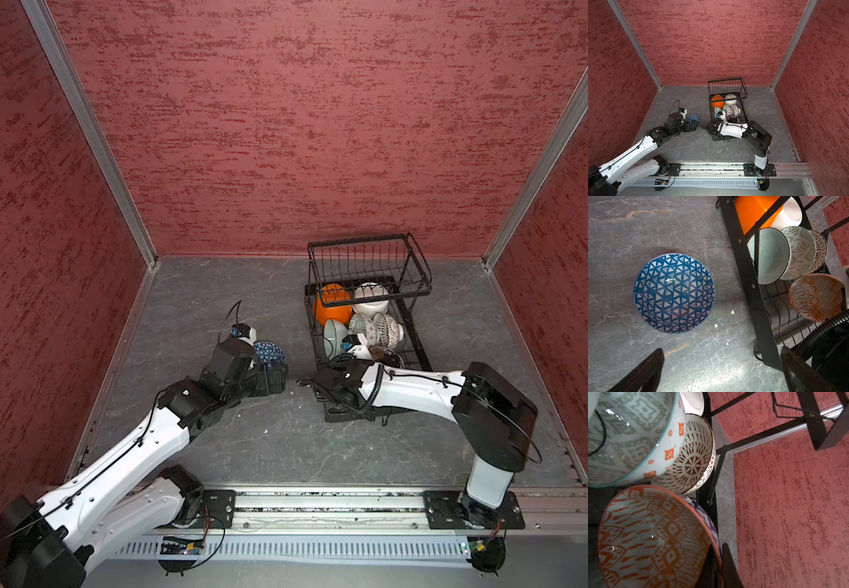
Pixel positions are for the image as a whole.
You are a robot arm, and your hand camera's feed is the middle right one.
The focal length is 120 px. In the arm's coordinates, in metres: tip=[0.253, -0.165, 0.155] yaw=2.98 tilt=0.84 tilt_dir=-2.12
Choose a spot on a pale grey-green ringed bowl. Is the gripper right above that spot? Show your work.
Pale grey-green ringed bowl: pixel (769, 257)
Going straight down, the gripper lands at: (690, 337)
Offset right in the image ≈ 0.151 m
Offset up in the image ≈ 0.156 m
Image right, in the arm's axes = (cos(yaw), sin(yaw)) = (cos(2.98), sin(2.98)) = (-0.987, 0.161)
Image up, in the arm's axes = (-sin(yaw), cos(yaw)) = (-0.161, -0.987)
Move = offset right × image right + offset up × image up = 0.151 × (-0.987, 0.161) + 0.156 × (-0.161, -0.987) = (-0.174, -0.130) m
Target = tip + move = (0.253, -0.165) + (-0.174, -0.130) = (0.079, -0.295) m
Length of the move = √((-0.174)² + (-0.130)²) = 0.217 m
Lined up (within 0.02 m)? 0.217 ≥ 0.02, so no
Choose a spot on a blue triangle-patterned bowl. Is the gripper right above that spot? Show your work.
Blue triangle-patterned bowl: pixel (674, 293)
Going straight down, the gripper lands at: (690, 337)
Offset right in the image ≈ -0.038 m
Offset up in the image ≈ 0.076 m
Image right, in the arm's axes = (cos(yaw), sin(yaw)) = (cos(2.98), sin(2.98)) = (-0.987, 0.161)
Image up, in the arm's axes = (-sin(yaw), cos(yaw)) = (-0.161, -0.987)
Move = offset right × image right + offset up × image up = -0.038 × (-0.987, 0.161) + 0.076 × (-0.161, -0.987) = (0.025, -0.081) m
Target = tip + move = (0.253, -0.165) + (0.025, -0.081) = (0.278, -0.246) m
Length of the move = √(0.025² + (-0.081)²) = 0.085 m
Lined up (within 0.02 m)? 0.085 ≥ 0.02, so no
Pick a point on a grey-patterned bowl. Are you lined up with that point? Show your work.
Grey-patterned bowl: pixel (800, 251)
Going straight down, the gripper lands at: (690, 337)
Offset right in the image ≈ 0.249 m
Offset up in the image ≈ 0.187 m
Image right, in the arm's axes = (cos(yaw), sin(yaw)) = (cos(2.98), sin(2.98)) = (-0.987, 0.161)
Image up, in the arm's axes = (-sin(yaw), cos(yaw)) = (-0.161, -0.987)
Move = offset right × image right + offset up × image up = 0.249 × (-0.987, 0.161) + 0.187 × (-0.161, -0.987) = (-0.276, -0.144) m
Target = tip + move = (0.253, -0.165) + (-0.276, -0.144) = (-0.023, -0.309) m
Length of the move = √((-0.276)² + (-0.144)²) = 0.311 m
Lined up (within 0.02 m)? 0.311 ≥ 0.02, so no
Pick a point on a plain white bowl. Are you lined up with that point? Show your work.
Plain white bowl: pixel (790, 213)
Going straight down, the gripper lands at: (690, 337)
Offset right in the image ≈ 0.233 m
Offset up in the image ≈ 0.292 m
Image right, in the arm's axes = (cos(yaw), sin(yaw)) = (cos(2.98), sin(2.98)) = (-0.987, 0.161)
Image up, in the arm's axes = (-sin(yaw), cos(yaw)) = (-0.161, -0.987)
Move = offset right × image right + offset up × image up = 0.233 × (-0.987, 0.161) + 0.292 × (-0.161, -0.987) = (-0.277, -0.251) m
Target = tip + move = (0.253, -0.165) + (-0.277, -0.251) = (-0.024, -0.416) m
Length of the move = √((-0.277)² + (-0.251)²) = 0.374 m
Lined up (within 0.02 m)? 0.374 ≥ 0.02, so no
